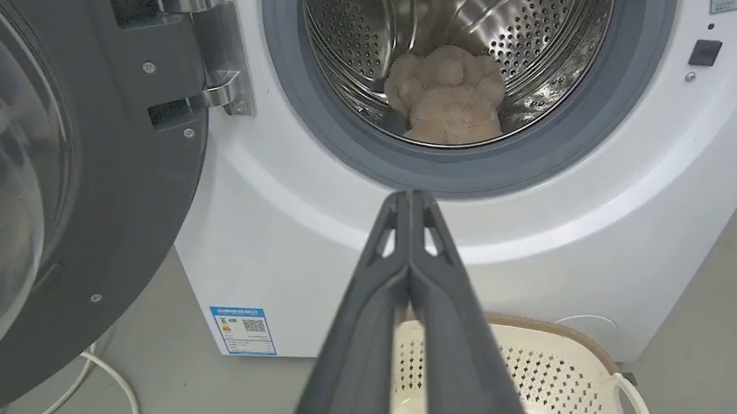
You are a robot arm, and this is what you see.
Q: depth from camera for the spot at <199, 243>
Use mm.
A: 480
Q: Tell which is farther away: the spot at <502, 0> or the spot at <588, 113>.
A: spot at <502, 0>
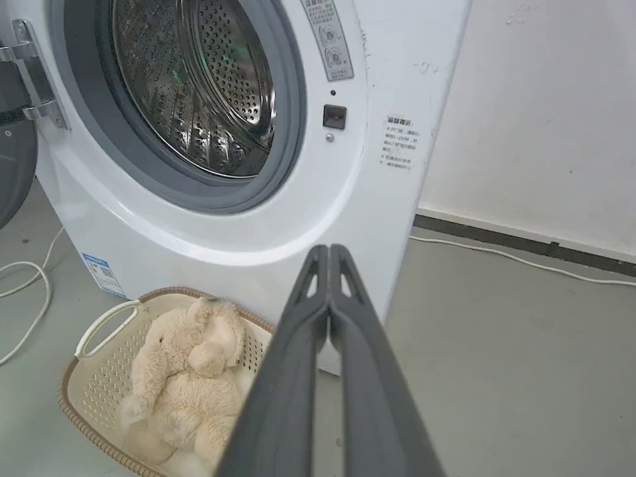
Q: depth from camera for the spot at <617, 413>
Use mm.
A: 569
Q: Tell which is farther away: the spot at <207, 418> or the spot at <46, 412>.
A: spot at <46, 412>
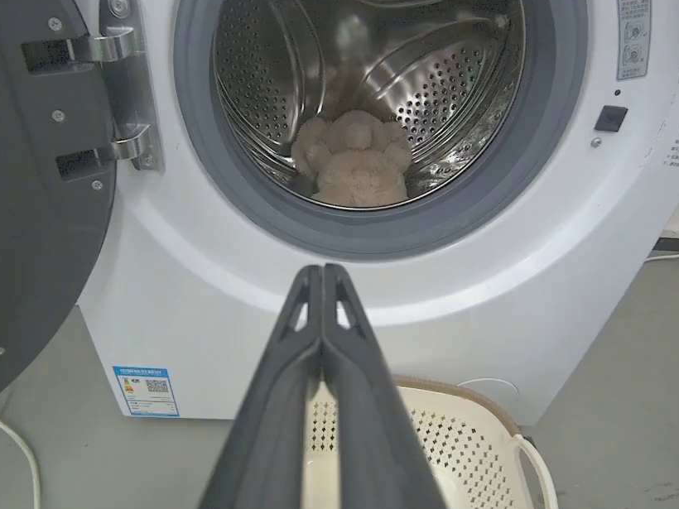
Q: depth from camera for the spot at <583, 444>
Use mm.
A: 629
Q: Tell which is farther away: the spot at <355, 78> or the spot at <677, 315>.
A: spot at <677, 315>
